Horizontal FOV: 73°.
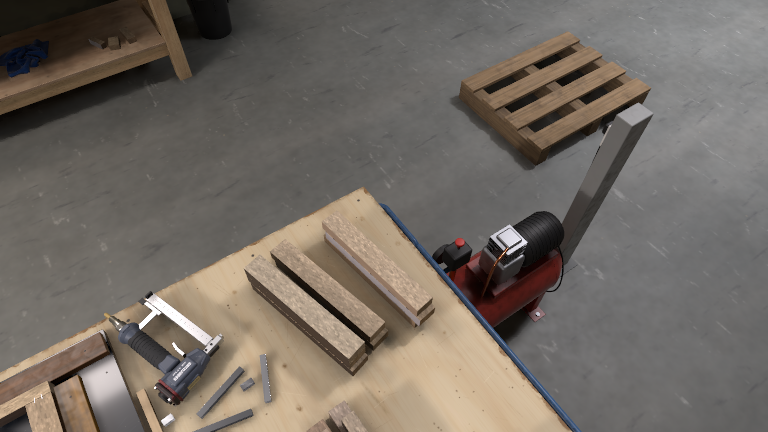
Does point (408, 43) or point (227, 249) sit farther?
point (408, 43)

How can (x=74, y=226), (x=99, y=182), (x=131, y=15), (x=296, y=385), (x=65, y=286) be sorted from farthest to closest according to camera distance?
(x=131, y=15)
(x=99, y=182)
(x=74, y=226)
(x=65, y=286)
(x=296, y=385)

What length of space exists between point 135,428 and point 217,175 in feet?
5.237

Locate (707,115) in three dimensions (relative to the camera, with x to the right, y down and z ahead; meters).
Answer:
(1.737, -0.540, 2.783)

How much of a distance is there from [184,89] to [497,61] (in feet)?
5.843

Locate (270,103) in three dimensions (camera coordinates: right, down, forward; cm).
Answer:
(-61.1, -60.6, 279.0)

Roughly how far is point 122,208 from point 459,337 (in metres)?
1.826

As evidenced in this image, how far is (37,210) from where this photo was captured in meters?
2.349

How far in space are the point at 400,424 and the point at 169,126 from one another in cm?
216.0

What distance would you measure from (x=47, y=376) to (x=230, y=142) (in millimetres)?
1685

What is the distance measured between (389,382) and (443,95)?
2.027 meters

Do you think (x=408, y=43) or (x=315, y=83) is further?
(x=408, y=43)

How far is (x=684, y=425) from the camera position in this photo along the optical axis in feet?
6.020

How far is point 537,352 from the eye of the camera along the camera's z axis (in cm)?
198.6

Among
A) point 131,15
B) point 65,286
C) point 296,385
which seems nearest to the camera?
point 296,385

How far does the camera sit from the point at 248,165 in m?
2.527

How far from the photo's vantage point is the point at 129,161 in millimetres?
2531

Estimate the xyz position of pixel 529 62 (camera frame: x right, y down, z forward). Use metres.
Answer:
(0.797, -0.840, 2.838)

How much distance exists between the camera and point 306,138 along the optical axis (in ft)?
8.662

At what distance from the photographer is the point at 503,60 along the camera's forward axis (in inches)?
119.54

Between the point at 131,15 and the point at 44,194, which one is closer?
the point at 44,194

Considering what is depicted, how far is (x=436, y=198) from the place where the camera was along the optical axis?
242.2cm

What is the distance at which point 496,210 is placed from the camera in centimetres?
238.6
